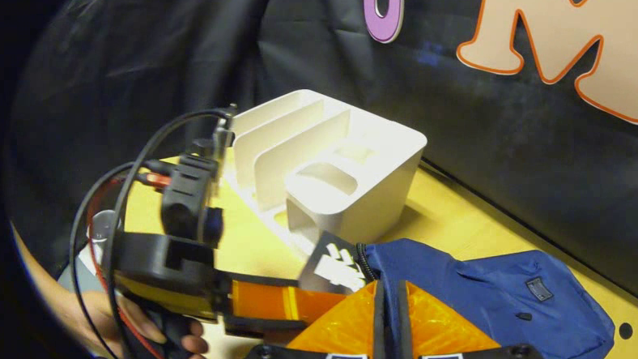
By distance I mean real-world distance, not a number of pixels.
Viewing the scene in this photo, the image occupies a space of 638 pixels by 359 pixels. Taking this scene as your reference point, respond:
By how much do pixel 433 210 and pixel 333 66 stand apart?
1.962 feet

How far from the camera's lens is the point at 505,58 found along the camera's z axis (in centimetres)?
28.6

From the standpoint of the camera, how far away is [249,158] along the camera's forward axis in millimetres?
473

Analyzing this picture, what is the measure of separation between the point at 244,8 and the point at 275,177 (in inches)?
31.61

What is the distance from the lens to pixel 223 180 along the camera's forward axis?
1.729ft

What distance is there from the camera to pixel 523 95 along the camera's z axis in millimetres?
294

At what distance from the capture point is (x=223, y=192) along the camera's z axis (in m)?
0.495

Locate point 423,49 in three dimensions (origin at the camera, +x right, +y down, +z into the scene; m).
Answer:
(0.193, -0.304, 0.431)

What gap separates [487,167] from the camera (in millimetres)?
433

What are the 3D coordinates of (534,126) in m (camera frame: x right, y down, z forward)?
(0.341, -0.100, 0.300)

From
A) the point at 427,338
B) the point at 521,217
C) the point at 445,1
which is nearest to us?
the point at 427,338

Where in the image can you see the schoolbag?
(515, 301)

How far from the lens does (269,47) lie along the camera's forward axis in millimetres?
888

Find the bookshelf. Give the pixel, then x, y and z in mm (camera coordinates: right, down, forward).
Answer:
[328,173], at (12, -9, 351)

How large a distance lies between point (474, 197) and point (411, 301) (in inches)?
20.22

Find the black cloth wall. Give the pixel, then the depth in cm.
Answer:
(215,19), 73.7 cm

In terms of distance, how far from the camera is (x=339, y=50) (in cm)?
69.8

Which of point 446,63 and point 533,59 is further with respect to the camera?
point 446,63

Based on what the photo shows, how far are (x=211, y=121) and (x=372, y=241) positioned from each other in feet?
2.689

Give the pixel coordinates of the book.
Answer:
[336,262]

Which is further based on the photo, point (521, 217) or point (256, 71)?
point (256, 71)
